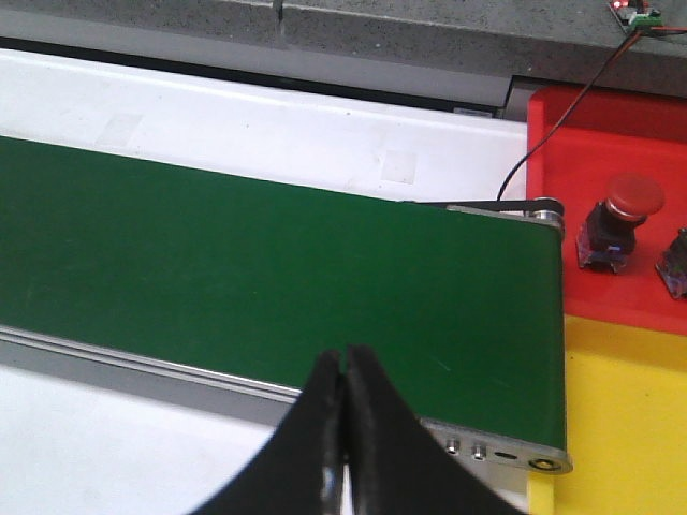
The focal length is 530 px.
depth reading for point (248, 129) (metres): 0.526
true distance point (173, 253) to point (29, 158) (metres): 0.155
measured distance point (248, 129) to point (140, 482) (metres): 0.329
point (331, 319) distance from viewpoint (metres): 0.316
